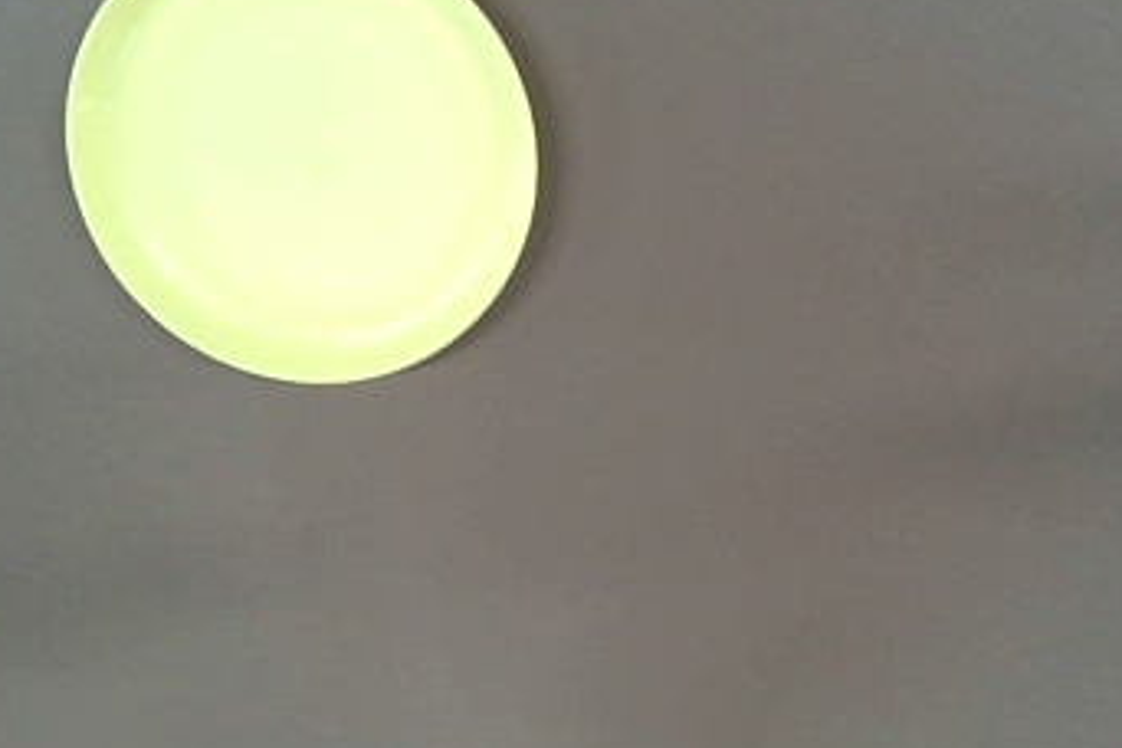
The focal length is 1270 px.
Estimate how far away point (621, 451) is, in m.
0.57
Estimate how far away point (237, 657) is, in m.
0.60
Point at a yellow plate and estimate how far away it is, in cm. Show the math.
Position in the image: (296, 106)
Endpoints: (70, 149), (533, 149)
Size in pixels = 533 − 70 = 463 px
Real size ≈ 18.2 cm
Distance = focal length × real size / size in pixels = 1270 × 18.2 / 463 = 49.9 cm
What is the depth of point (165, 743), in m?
0.62
